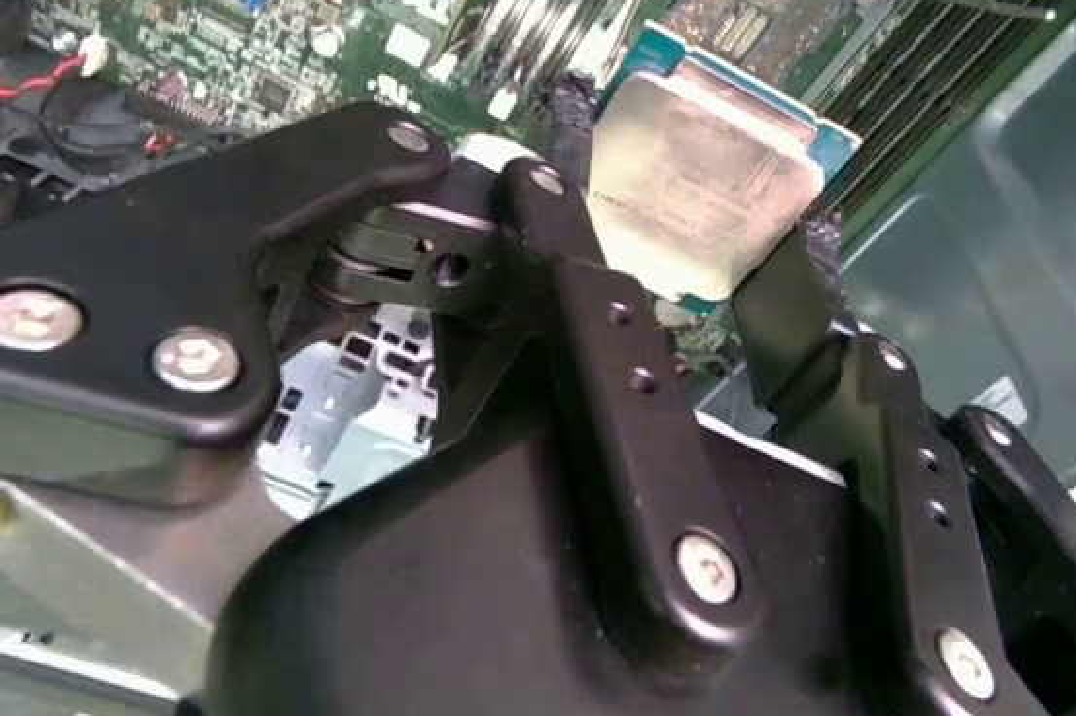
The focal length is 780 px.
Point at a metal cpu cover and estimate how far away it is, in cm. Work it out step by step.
Position in the image: (703, 176)
Endpoints: (596, 130), (782, 236)
Size in the image = √((782 - 596)² + (236 - 130)²) = 214 px
Actual size ≈ 4.1 cm
Distance from the camera = focal length × actual size / size in the image = 780 × 4.1 / 214 = 14.9 cm
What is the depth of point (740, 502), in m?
0.081
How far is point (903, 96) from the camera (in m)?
0.273
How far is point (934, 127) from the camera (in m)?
0.278
